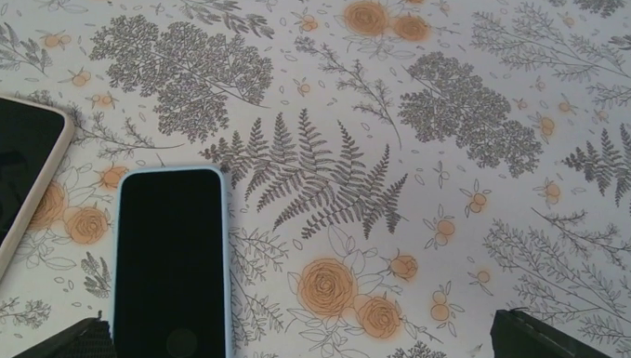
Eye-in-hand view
- Along the viewing direction, how far away is the surface at (98, 19)?
- 336 mm
- Along the viewing direction, how far away is the surface at (509, 356)?
- 89 mm
- Along the viewing direction, how far away is the surface at (384, 106)?
- 331 mm
- Along the viewing direction, how far away is the surface at (167, 336)?
- 242 mm
- Along the viewing direction, how far away is the surface at (513, 19)?
- 378 mm
- Along the viewing direction, how far away is the surface at (630, 123)?
- 348 mm
